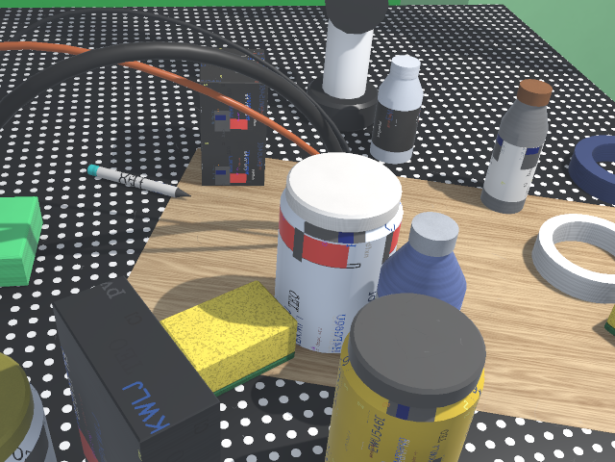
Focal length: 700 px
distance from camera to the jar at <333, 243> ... 19 inches
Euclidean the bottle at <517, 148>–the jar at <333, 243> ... 11 inches
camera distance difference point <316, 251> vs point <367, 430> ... 4 inches
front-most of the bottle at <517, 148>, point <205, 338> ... point <205, 338>
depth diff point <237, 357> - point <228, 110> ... -7 inches
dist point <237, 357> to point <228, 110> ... 10 inches
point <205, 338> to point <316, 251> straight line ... 4 inches
